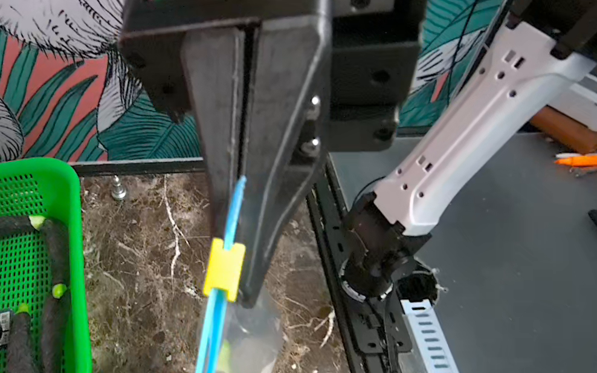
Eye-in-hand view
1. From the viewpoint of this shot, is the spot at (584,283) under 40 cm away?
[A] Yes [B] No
[B] No
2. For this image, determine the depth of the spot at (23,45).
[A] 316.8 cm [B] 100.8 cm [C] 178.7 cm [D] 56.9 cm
[D] 56.9 cm
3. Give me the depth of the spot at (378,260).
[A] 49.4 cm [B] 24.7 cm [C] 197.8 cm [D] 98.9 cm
[A] 49.4 cm
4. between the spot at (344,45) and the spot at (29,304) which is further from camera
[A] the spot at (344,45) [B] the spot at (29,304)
[B] the spot at (29,304)
